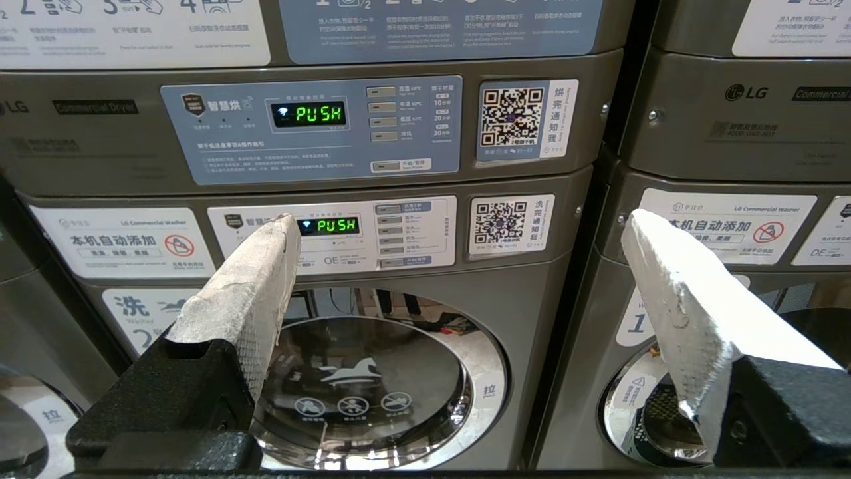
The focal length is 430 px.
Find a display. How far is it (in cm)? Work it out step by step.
Pixel: (326, 112)
Edges: (272, 115), (345, 113)
Apparent size = sqrt((345 - 272)^2 + (115 - 113)^2) = 73 px
Actual size: about 6.9 cm
Distance from the camera = focal length * actual size / apparent size = 430 * 6.9 / 73 = 40.6 cm
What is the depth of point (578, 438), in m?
0.82
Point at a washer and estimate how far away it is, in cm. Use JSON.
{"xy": [615, 428], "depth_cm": 77.1}
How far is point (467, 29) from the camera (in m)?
0.38
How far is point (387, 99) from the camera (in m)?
0.41
